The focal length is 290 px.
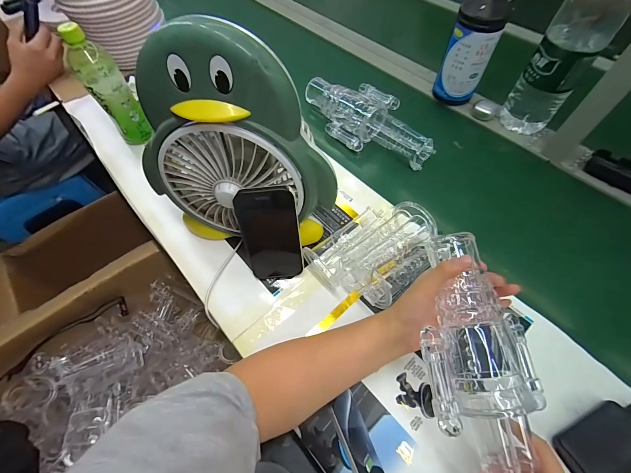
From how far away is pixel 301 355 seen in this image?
33.0cm

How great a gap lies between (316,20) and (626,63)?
2.461ft

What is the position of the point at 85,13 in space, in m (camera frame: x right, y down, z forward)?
(-0.495, -0.480, 0.629)

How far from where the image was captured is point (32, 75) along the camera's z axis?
2.305ft

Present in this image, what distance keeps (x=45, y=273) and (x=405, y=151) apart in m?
1.169

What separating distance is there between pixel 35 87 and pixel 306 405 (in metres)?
0.960

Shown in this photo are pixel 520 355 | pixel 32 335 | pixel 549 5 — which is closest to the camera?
pixel 520 355

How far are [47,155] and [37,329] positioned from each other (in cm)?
58.8

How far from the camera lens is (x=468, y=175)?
2.405 ft

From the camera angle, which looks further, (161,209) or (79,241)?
(79,241)

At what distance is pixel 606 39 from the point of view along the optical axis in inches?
18.17

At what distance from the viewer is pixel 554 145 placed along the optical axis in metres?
0.558

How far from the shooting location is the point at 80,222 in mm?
993

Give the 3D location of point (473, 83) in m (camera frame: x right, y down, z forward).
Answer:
(0.329, -0.320, 0.611)

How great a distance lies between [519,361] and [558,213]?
45.3 cm

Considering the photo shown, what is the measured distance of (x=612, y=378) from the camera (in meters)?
0.355

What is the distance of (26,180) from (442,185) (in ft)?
3.949

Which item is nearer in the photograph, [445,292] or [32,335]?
[445,292]

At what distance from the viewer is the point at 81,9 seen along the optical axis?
0.625 m

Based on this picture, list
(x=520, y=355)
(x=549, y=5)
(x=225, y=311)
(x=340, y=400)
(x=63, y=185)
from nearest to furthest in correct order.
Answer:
(x=520, y=355), (x=340, y=400), (x=225, y=311), (x=549, y=5), (x=63, y=185)

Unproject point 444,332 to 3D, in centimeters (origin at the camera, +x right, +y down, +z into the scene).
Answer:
(13.7, 10.2, 31.0)

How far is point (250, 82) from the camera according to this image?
27.9cm

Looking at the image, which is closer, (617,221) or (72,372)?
(617,221)
